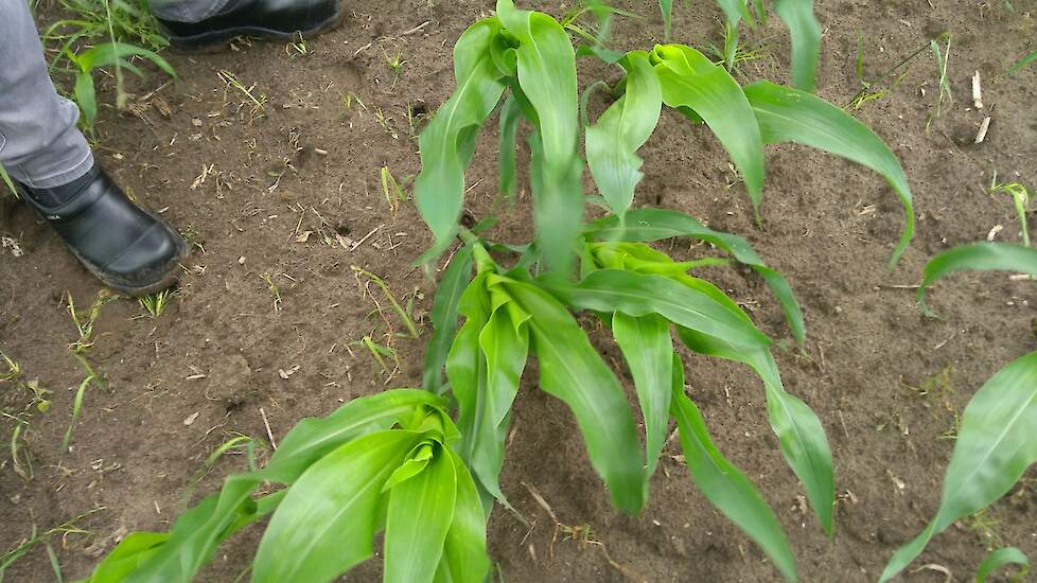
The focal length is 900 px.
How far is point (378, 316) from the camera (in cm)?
113.6
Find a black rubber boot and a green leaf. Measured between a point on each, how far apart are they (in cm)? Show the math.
Black rubber boot: at (110, 233), depth: about 113.1 cm
Green leaf: at (456, 133), depth: about 86.2 cm
Offset in the image plane: about 46.0 cm
Depth offset = 113.1 - 86.2 = 26.9 cm
Distance = sqrt(offset in the image plane^2 + depth offset^2) = sqrt(46.0^2 + 26.9^2) = 53.3 cm
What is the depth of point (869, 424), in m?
1.085
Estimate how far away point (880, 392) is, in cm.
109.9
